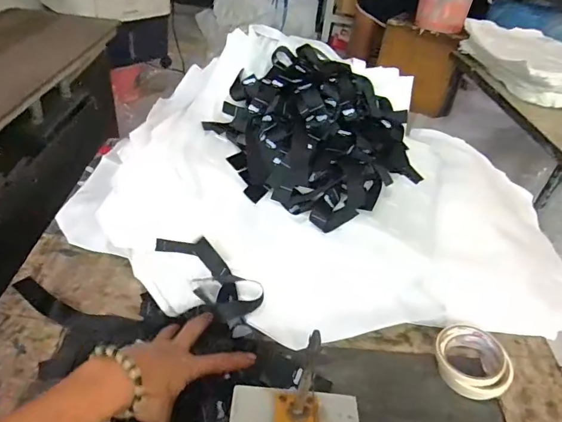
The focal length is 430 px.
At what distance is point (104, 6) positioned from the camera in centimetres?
152.3

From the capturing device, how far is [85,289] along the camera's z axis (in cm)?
61.0

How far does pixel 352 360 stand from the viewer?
57.3 centimetres

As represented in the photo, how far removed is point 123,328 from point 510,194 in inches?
29.60

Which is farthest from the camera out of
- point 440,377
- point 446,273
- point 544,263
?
point 544,263

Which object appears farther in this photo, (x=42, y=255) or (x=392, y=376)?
(x=42, y=255)

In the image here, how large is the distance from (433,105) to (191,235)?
1.561 m

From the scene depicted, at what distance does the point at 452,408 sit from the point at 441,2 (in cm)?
156.5

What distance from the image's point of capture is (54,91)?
812 millimetres

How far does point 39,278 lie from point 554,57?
5.150 ft

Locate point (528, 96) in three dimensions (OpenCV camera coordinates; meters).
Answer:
(0.719, -0.333, 1.249)

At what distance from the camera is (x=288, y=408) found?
1.244 feet

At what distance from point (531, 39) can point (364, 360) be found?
142.0 centimetres

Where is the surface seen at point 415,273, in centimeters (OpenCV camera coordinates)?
(19.3, 9.0, 61.8)

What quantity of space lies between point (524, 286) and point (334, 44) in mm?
2315

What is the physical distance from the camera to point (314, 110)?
2.163ft

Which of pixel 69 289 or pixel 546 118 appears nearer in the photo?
pixel 69 289

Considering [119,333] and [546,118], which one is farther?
[546,118]

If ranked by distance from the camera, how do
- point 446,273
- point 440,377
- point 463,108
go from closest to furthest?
point 440,377 < point 446,273 < point 463,108

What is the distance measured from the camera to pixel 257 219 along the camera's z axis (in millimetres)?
601

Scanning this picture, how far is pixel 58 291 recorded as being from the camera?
597 mm

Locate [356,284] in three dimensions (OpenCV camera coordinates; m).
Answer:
(0.104, 0.101, 0.591)

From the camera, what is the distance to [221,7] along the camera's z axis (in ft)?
8.751
